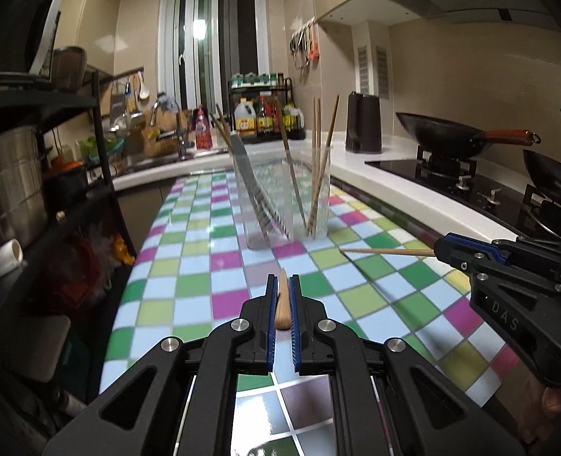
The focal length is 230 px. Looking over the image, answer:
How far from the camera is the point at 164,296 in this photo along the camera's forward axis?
264mm

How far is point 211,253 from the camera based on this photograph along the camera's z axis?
0.359 m

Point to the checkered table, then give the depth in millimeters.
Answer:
(196, 286), 287 millimeters

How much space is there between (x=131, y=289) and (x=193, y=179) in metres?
0.577

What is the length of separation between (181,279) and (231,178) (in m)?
0.501

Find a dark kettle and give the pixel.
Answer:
(363, 123)

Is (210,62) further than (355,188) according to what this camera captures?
Yes

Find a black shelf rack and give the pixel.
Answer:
(102, 129)

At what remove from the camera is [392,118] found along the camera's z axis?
999mm

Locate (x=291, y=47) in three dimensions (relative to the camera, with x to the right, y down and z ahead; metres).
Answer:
(0.063, -1.153, 1.103)

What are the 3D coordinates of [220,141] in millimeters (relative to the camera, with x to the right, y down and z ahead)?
(-383, -547, 1322)

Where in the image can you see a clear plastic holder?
[283,198]

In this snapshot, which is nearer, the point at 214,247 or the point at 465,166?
the point at 214,247

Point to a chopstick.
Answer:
[282,301]

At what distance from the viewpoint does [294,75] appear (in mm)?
1187

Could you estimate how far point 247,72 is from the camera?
4.219ft

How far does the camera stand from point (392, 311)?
8.91 inches

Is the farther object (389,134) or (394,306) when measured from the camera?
(389,134)

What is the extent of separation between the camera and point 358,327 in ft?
0.707

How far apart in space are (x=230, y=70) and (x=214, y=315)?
5.161ft

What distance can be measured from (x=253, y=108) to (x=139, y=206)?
846 mm

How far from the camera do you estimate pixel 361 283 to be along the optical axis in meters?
0.276
